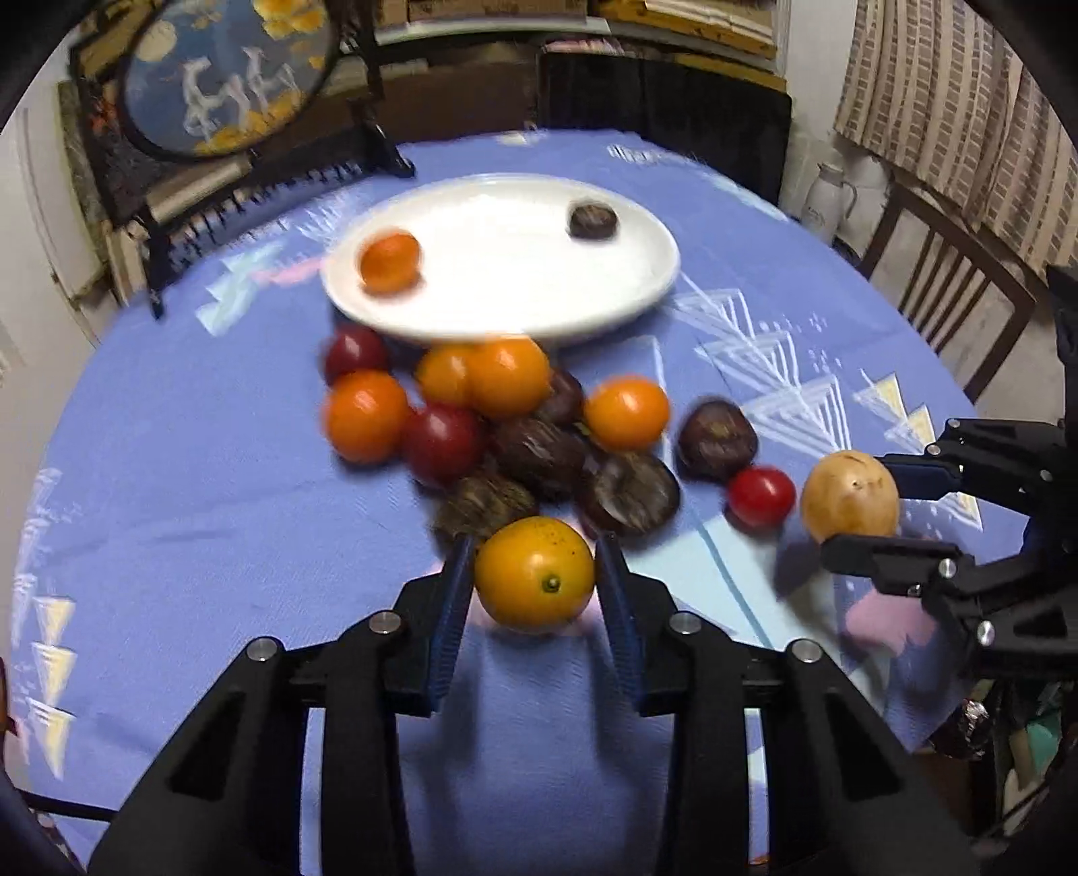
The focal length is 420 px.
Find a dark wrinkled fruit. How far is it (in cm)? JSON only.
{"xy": [486, 506], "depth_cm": 15.1}
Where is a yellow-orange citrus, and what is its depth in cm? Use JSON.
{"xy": [534, 573], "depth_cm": 10.4}
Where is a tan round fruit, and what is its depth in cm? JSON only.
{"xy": [851, 496], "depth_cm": 10.8}
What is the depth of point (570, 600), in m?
0.105
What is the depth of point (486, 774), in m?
0.110
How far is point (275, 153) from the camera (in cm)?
35.9
